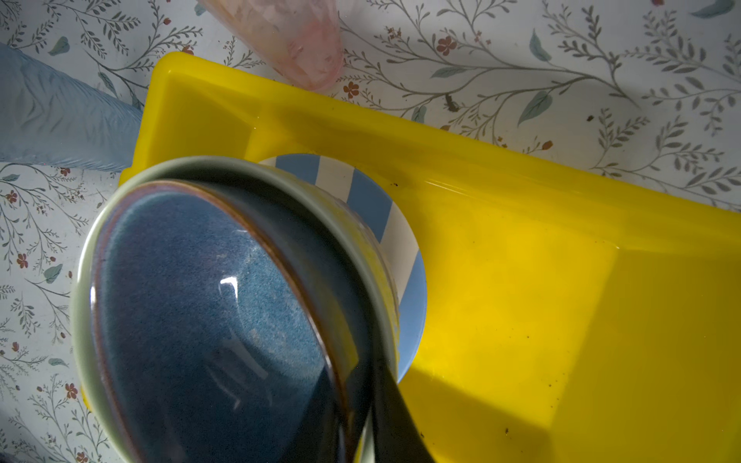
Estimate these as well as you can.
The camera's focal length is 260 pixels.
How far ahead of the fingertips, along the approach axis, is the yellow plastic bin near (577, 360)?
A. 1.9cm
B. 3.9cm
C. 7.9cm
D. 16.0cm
C.

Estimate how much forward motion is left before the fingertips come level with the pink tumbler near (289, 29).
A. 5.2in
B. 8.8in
A.

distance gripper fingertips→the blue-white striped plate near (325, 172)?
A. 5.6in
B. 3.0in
A.

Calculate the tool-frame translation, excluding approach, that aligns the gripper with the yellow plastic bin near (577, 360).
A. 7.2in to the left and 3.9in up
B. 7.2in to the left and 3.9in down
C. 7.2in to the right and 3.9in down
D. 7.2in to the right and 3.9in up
C.

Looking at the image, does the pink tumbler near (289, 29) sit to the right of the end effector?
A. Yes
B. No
B.

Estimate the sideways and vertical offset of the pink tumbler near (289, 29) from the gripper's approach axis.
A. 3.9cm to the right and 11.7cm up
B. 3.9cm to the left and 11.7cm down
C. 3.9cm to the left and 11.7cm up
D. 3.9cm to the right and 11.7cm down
C.

